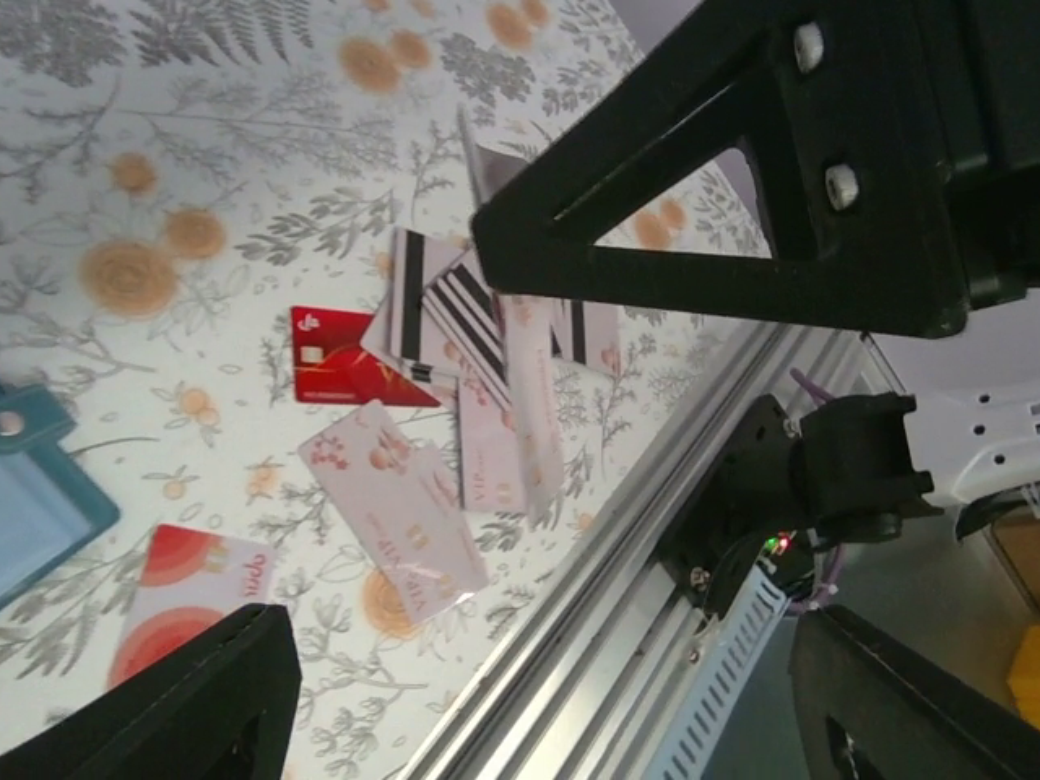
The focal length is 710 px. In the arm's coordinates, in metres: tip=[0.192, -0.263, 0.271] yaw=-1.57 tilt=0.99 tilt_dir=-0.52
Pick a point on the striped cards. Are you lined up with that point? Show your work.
Striped cards: pixel (460, 311)
Where the gripper would land if lowered straight down: (173, 659)
Offset right in the image ≈ 0.126 m
Offset up in the image ≈ 0.198 m
Image right, in the arm's axes = (cos(yaw), sin(yaw)) = (cos(-1.57), sin(-1.57)) = (0.001, -1.000)
Image up, in the arm's axes = (-sin(yaw), cos(yaw)) = (1.000, 0.001)
Move = offset right * image right + offset up * image up = 0.126 * (0.001, -1.000) + 0.198 * (1.000, 0.001) = (0.198, -0.126) m
New position = tip + move = (0.192, -0.263) + (0.198, -0.126) = (0.390, -0.389) m
Length of the move = sqrt(0.198^2 + (-0.126)^2) = 0.235 m
Lined up (within 0.02 m)? 0.235 >= 0.02, so no
